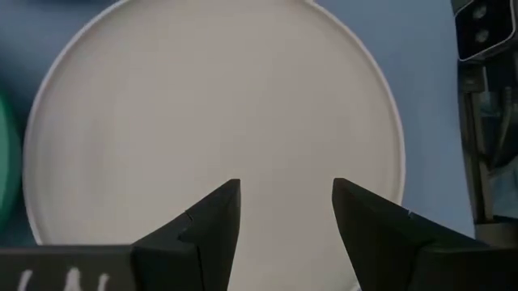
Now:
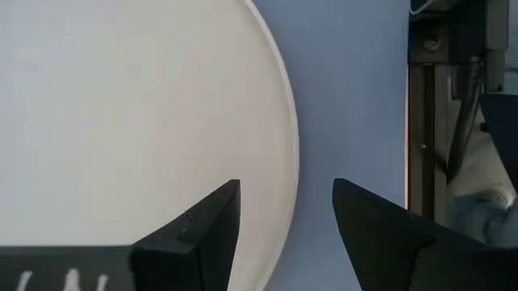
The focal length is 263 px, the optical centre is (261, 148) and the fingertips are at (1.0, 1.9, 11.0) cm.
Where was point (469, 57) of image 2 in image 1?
[504, 87]
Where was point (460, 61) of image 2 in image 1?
[495, 89]
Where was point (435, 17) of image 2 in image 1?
[475, 63]
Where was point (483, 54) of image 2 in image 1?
[514, 85]
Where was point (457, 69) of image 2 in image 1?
[494, 94]
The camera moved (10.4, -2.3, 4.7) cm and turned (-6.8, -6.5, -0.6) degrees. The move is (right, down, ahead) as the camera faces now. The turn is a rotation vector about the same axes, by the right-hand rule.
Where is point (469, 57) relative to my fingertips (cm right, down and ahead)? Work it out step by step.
Match in image 1: (504, 87)
Lens distortion: small
Corrected for the turn = (504, 87) rotated by (6.8, 6.5, 0.6) degrees = (578, 46)
Shift in x = 578 - 469 = 109 px
Pixels from centre = 578 - 261 = 317 px
Depth = (focal length × move right - pixels from centre × move ahead) / shift = (263 × 10.4 - 317 × 4.7) / 109 = (2735.2 - 1489.9) / 109 = 1245.3 / 109 = 11.4 cm
Right of the camera ≈ 9.2 cm
Down from the camera ≈ -4.0 cm
From the fingertips = (right, down, depth) - fingertips = (9.2, -4.0, 11.4) - (1.0, 1.9, 11.0) = (8.2, -5.9, 0.4) cm
Would the fingertips close on that exact spot? no
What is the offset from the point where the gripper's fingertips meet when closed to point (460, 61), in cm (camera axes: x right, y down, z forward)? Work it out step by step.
Match in image 1: (495, 89)
Lens distortion: small
Corrected for the turn = (495, 89) rotated by (6.8, 6.5, 0.6) degrees = (566, 49)
Shift in x = 566 - 460 = 106 px
Pixels from centre = 566 - 261 = 305 px
Depth = (focal length × move right - pixels from centre × move ahead) / shift = (263 × 10.4 - 305 × 4.7) / 106 = (2735.2 - 1433.5) / 106 = 1301.7 / 106 = 12.3 cm
Right of the camera ≈ 9.4 cm
Down from the camera ≈ -4.2 cm
From the fingertips = (right, down, depth) - fingertips = (9.4, -4.2, 12.3) - (1.0, 1.9, 11.0) = (8.4, -6.1, 1.3) cm
Would the fingertips close on that exact spot? no
